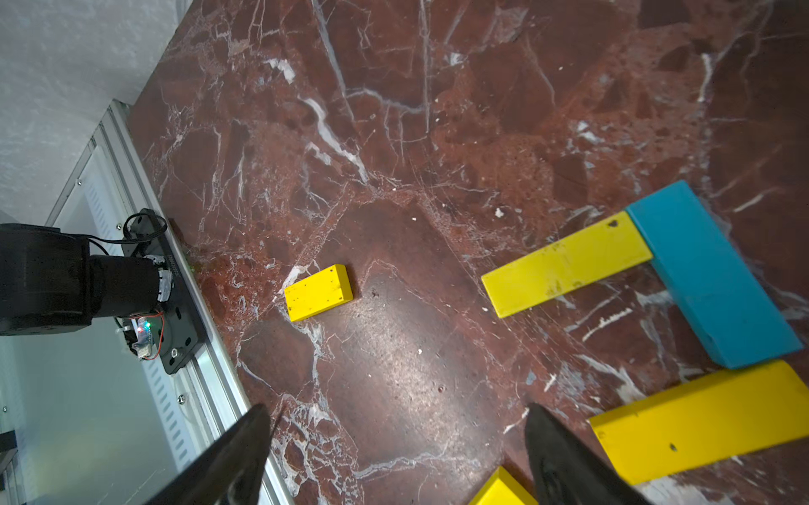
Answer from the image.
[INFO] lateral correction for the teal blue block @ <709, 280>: right
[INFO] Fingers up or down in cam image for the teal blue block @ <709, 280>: up
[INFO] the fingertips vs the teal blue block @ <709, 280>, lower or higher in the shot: lower
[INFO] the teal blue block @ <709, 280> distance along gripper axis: 6.6 centimeters
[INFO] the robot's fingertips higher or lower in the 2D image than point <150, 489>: higher
